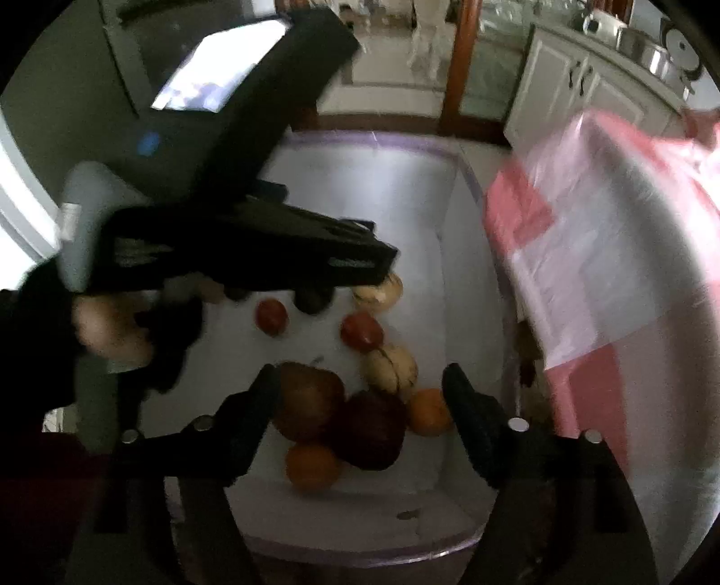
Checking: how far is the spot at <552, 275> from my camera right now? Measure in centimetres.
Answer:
Depth: 10 centimetres.
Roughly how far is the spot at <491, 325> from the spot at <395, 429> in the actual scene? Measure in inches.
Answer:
That's roughly 4 inches.
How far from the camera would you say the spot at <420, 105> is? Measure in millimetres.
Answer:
Roughly 1356 millimetres.
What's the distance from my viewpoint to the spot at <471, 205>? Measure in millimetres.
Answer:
That's 209 millimetres.
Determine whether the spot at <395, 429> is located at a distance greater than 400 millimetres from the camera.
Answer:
no
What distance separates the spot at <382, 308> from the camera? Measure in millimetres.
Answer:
Estimated at 250 millimetres.
